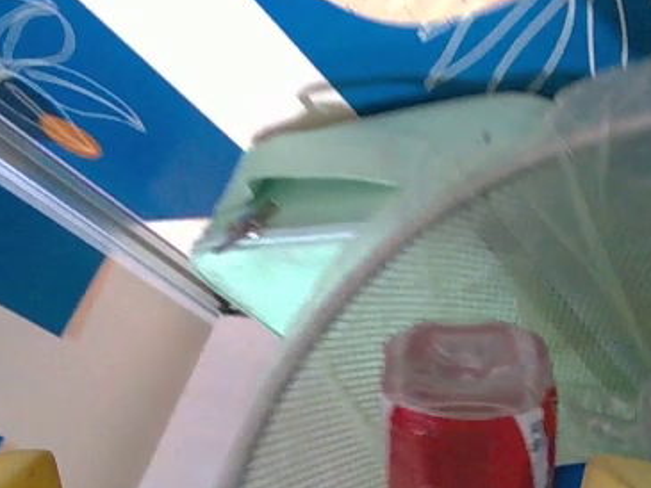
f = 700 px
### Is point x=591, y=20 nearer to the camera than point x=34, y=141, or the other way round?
point x=591, y=20

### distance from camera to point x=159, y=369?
about 31.3 inches

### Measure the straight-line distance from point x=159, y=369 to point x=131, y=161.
about 11.2 inches

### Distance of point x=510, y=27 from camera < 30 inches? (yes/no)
yes

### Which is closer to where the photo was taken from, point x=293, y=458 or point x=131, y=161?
point x=293, y=458

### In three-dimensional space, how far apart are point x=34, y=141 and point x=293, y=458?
about 20.1 inches

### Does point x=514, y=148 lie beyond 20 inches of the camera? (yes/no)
no

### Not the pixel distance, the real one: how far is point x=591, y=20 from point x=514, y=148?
about 4.0 inches

